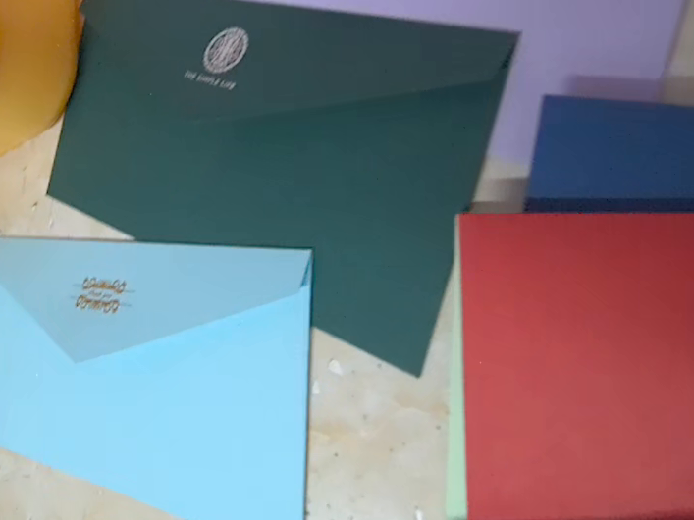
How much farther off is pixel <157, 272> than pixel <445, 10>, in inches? 2.4 in
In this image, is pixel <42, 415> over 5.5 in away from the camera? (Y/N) Y
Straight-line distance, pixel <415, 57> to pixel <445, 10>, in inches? 0.7 in
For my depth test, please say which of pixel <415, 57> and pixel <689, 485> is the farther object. pixel <415, 57>
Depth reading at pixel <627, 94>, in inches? 8.4 in
